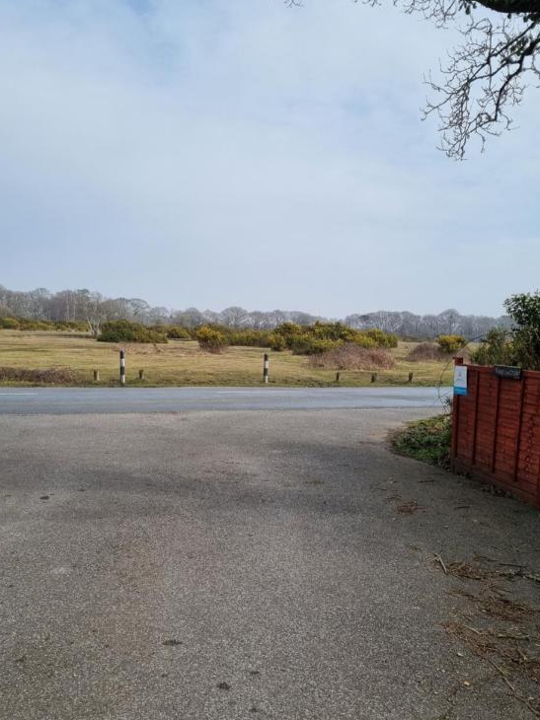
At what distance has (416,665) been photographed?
8.95 ft

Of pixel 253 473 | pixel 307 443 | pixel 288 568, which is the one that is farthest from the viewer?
pixel 307 443

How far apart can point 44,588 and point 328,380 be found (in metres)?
20.2

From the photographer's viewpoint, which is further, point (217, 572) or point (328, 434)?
point (328, 434)

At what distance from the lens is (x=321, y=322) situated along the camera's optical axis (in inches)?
1992

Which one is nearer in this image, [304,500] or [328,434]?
[304,500]

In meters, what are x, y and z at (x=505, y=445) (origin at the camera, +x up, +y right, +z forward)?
(-0.99, 2.71, 6.18)

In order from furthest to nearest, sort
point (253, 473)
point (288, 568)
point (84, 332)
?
1. point (84, 332)
2. point (253, 473)
3. point (288, 568)

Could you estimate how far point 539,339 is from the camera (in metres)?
6.37

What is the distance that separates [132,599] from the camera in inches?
131

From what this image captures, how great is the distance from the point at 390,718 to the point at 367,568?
164 cm

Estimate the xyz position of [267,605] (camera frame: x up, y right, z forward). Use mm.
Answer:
(-1545, -19, 3312)

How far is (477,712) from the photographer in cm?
238

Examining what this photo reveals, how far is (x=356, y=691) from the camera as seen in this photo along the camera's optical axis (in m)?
2.48

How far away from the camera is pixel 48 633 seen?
289 centimetres

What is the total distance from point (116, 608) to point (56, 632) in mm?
396

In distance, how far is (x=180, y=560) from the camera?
3953 mm

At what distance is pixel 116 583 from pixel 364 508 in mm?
2743

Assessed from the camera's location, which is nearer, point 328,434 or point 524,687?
point 524,687

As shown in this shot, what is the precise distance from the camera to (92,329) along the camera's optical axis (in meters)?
64.2

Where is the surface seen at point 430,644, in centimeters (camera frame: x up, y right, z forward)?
(-159, 89, 293)

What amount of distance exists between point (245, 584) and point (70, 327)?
7510cm

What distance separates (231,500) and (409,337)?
6931cm
